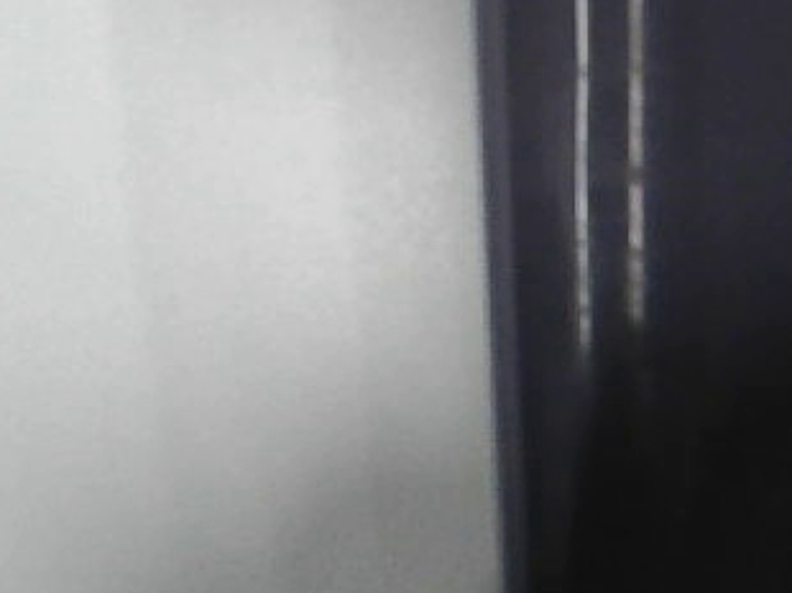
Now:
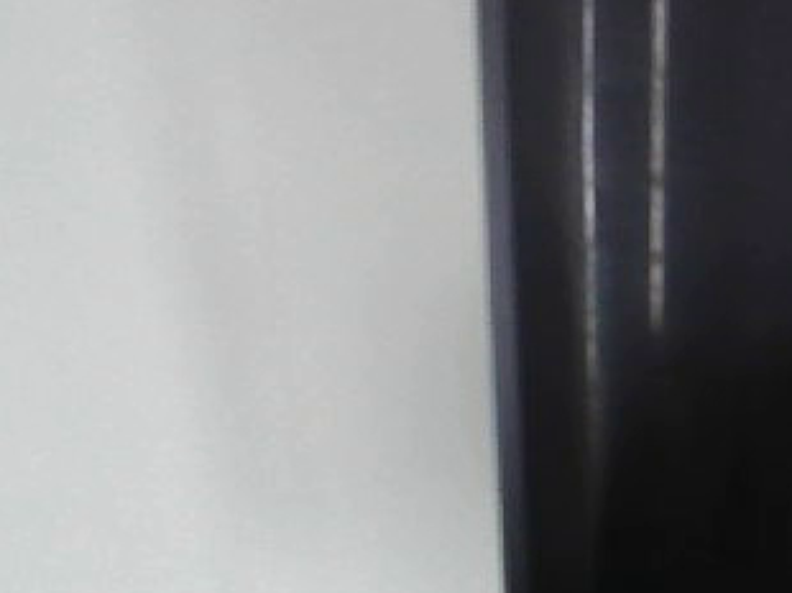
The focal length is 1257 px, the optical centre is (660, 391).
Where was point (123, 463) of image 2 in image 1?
out of view
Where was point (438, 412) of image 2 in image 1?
out of view
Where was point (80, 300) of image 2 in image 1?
out of view
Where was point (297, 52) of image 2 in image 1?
out of view
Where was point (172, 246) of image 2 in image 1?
out of view
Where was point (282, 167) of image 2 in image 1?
out of view
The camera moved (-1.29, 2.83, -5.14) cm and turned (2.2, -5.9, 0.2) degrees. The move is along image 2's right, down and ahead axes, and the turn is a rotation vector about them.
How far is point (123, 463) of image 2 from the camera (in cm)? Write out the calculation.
Same point in image 1: out of view, so can't triangulate
Depth by eye ~ 19.2 cm
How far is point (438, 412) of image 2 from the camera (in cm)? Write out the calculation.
Same point in image 1: out of view, so can't triangulate
Depth by eye ~ 18.9 cm
